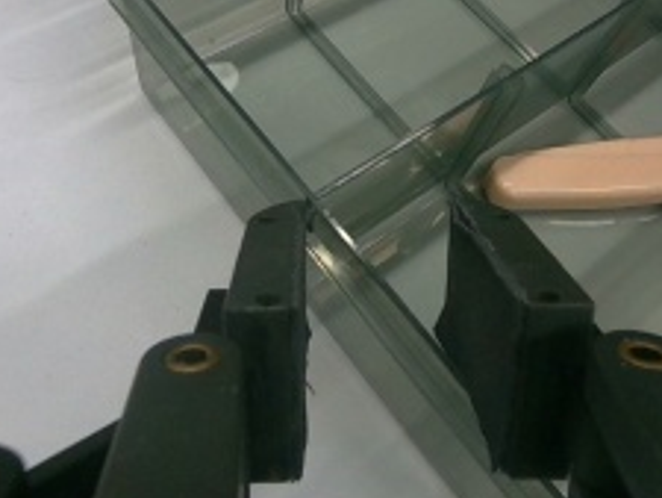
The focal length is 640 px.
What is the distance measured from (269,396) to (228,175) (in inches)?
3.06

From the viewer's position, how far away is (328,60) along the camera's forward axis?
166 mm

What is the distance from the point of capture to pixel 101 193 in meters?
0.143

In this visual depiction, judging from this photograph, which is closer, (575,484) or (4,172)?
(575,484)

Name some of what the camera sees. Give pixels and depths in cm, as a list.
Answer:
- box wall (204,107): 11.2 cm

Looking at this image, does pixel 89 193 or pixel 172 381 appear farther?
pixel 89 193

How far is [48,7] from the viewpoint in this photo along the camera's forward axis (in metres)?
0.161

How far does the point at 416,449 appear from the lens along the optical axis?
131 millimetres

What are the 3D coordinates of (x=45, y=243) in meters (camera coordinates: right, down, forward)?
(-0.061, -0.001, 0.136)

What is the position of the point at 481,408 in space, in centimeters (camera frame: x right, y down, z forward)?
(1.9, 2.0, 8.4)

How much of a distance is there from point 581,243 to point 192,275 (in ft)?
0.305

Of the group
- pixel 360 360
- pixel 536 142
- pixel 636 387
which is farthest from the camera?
pixel 536 142

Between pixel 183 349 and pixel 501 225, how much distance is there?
46 millimetres

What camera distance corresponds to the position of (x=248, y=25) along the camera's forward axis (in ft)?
0.535

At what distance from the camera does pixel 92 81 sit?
0.507 feet

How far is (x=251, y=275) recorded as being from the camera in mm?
76

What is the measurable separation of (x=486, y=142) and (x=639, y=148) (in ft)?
0.137

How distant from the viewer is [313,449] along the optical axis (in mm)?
128
